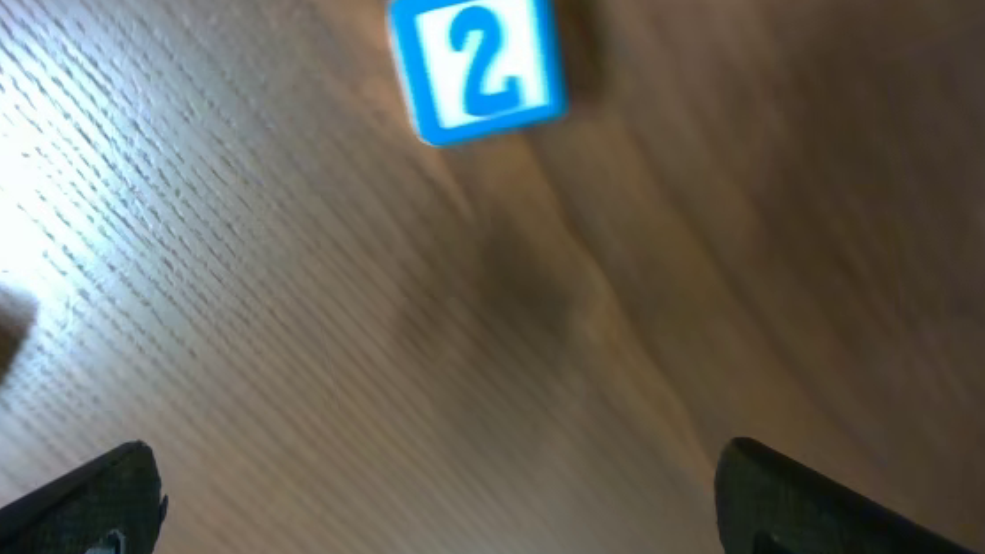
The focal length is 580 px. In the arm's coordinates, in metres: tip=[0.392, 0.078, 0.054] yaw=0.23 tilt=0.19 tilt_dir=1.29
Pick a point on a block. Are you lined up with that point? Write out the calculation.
Block: pixel (472, 27)
Where the gripper would land: (407, 334)
Offset right in the picture ≈ 0.011 m
Offset up in the picture ≈ 0.075 m
Picture right, in the arm's axes = (cos(yaw), sin(yaw)) = (cos(0.23), sin(0.23)) = (0.974, 0.228)
Picture up, in the arm's axes = (-sin(yaw), cos(yaw)) = (-0.228, 0.974)
Move = offset right × picture right + offset up × picture up = 0.011 × (0.974, 0.228) + 0.075 × (-0.228, 0.974) = (-0.006, 0.076) m
New position = tip + move = (0.392, 0.078) + (-0.006, 0.076) = (0.386, 0.154) m
Length of the move = √((-0.006)² + 0.076²) = 0.076 m
Lined up (within 0.02 m)? 0.076 ≥ 0.02, so no
